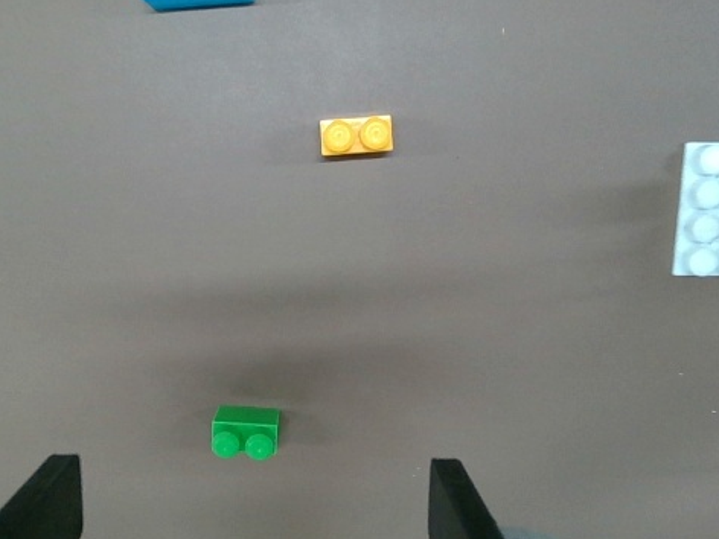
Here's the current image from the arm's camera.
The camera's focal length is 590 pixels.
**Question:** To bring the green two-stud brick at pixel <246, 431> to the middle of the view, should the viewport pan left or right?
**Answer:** left

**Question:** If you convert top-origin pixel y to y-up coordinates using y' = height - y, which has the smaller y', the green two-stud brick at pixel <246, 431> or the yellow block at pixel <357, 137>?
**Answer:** the green two-stud brick

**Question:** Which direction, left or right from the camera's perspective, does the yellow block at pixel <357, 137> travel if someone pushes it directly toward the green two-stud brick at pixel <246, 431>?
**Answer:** left

